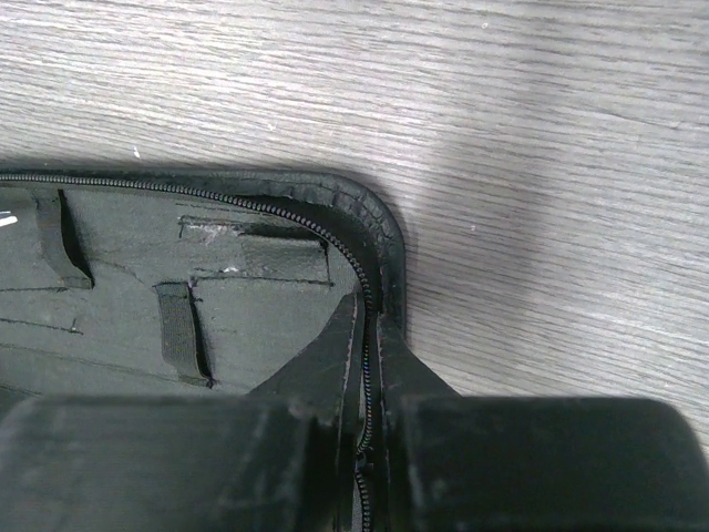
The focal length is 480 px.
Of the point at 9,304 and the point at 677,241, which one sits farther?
the point at 9,304

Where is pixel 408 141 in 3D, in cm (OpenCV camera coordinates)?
(1.6, -3.6, 13.7)

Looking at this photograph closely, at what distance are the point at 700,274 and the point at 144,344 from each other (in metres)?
0.193

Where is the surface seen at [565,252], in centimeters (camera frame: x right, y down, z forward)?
(5.9, -0.4, 13.0)

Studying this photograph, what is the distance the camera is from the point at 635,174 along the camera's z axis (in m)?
0.118

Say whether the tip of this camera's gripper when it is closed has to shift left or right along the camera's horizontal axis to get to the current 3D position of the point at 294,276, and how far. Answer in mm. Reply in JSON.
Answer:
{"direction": "left", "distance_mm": 24}

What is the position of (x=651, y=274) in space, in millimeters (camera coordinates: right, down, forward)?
(79, 2, 123)

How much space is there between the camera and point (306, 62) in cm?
14.1

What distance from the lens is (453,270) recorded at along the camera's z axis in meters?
0.144

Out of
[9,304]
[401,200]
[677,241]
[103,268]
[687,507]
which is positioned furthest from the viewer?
[9,304]

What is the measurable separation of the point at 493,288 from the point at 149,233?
12.2 centimetres

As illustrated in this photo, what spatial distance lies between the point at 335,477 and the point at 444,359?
0.347ft

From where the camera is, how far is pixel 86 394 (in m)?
0.221

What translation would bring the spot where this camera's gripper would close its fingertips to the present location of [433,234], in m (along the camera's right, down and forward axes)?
(0.019, -0.027, -0.007)

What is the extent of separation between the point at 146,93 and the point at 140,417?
6.23 inches

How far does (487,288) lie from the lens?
5.57 inches

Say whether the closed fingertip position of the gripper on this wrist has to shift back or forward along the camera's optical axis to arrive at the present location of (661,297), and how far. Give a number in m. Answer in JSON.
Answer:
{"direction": "back", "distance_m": 0.026}

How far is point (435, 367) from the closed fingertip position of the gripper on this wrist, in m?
0.028

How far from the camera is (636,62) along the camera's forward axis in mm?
110

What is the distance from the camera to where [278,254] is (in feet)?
0.518

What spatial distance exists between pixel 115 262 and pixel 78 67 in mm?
70

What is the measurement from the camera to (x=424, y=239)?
0.144 meters

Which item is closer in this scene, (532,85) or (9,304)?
(532,85)

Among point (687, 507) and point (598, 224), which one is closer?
point (687, 507)

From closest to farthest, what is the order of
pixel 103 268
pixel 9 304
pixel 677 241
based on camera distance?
1. pixel 677 241
2. pixel 103 268
3. pixel 9 304

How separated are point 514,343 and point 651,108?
73 mm

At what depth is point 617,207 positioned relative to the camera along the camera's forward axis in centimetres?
12.2
